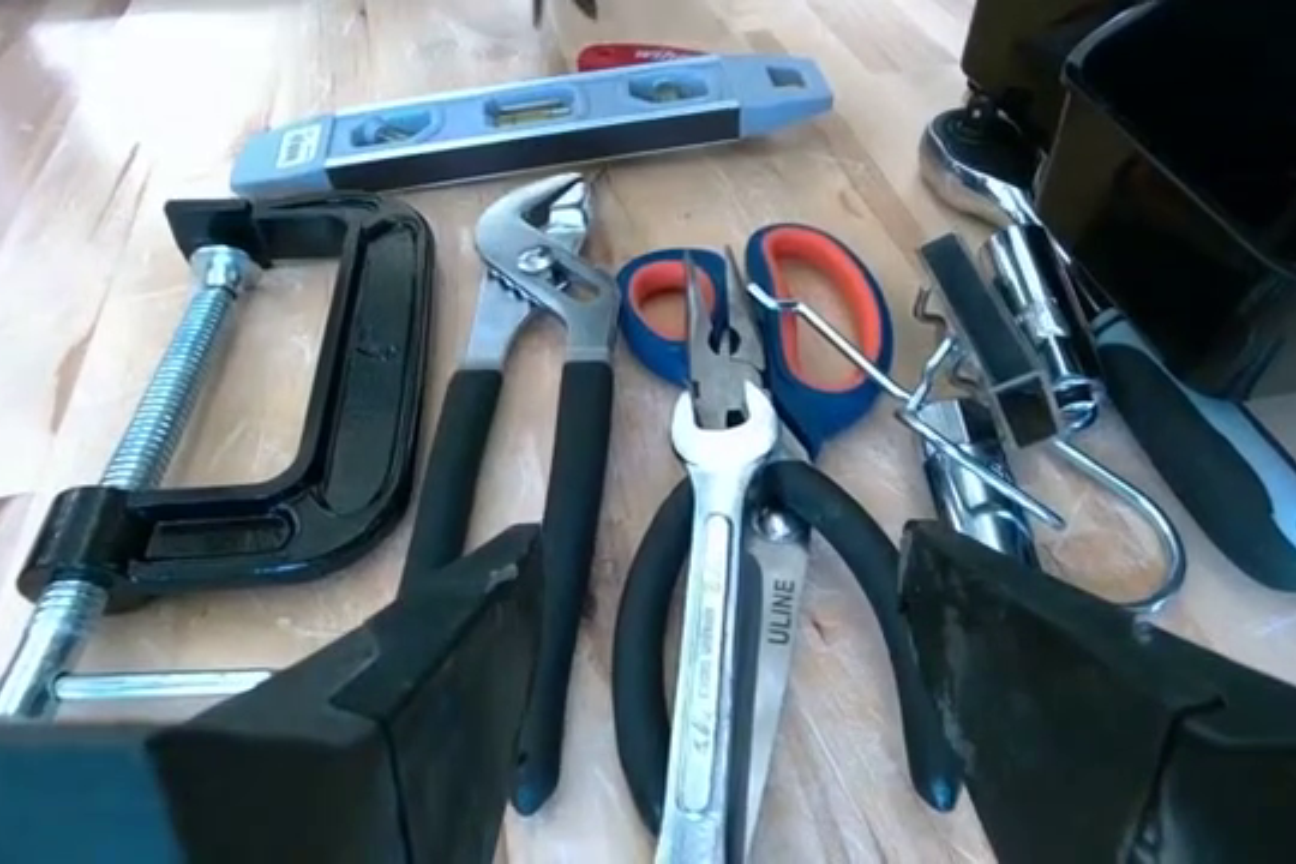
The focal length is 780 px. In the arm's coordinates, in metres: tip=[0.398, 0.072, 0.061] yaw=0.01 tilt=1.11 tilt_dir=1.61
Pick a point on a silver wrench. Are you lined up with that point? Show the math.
Silver wrench: pixel (711, 637)
Where the gripper would land if lowered vertically: (721, 716)
Gap right in the image ≈ -0.002 m
Gap up in the image ≈ 0.016 m
Image right, in the arm's axes = (cos(yaw), sin(yaw)) = (cos(0.01), sin(0.01)) = (1.000, 0.010)
Image up, in the arm's axes = (-sin(yaw), cos(yaw)) = (-0.010, 1.000)
Move = gap right × image right + gap up × image up = -0.002 × (1.000, 0.010) + 0.016 × (-0.010, 1.000) = (-0.002, 0.016) m
Goal = tip + move = (0.398, 0.072) + (-0.002, 0.016) = (0.396, 0.088) m
Length of the move = √((-0.002)² + 0.016²) = 0.016 m
Lined up (within 0.02 m)? 0.016 < 0.02, so yes
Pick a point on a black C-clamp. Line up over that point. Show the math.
Black C-clamp: pixel (375, 397)
Where the gripper would land if lowered vertically: (721, 716)
Gap right in the image ≈ -0.090 m
Gap up in the image ≈ 0.090 m
Image right, in the arm's axes = (cos(yaw), sin(yaw)) = (cos(0.01), sin(0.01)) = (1.000, 0.010)
Image up, in the arm's axes = (-sin(yaw), cos(yaw)) = (-0.010, 1.000)
Move = gap right × image right + gap up × image up = -0.090 × (1.000, 0.010) + 0.090 × (-0.010, 1.000) = (-0.091, 0.089) m
Goal = tip + move = (0.398, 0.072) + (-0.091, 0.089) = (0.307, 0.161) m
Length of the move = √((-0.091)² + 0.089²) = 0.127 m
Lined up to begin with (within 0.02 m)? 0.127 ≥ 0.02, so no
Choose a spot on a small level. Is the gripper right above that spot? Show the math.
Small level: pixel (534, 118)
Where the gripper would land if lowered vertically: (721, 716)
Gap right in the image ≈ -0.058 m
Gap up in the image ≈ 0.223 m
Image right, in the arm's axes = (cos(yaw), sin(yaw)) = (cos(0.01), sin(0.01)) = (1.000, 0.010)
Image up, in the arm's axes = (-sin(yaw), cos(yaw)) = (-0.010, 1.000)
Move = gap right × image right + gap up × image up = -0.058 × (1.000, 0.010) + 0.223 × (-0.010, 1.000) = (-0.060, 0.222) m
Goal = tip + move = (0.398, 0.072) + (-0.060, 0.222) = (0.338, 0.294) m
Length of the move = √((-0.060)² + 0.222²) = 0.230 m
Lined up (within 0.02 m)? 0.230 ≥ 0.02, so no
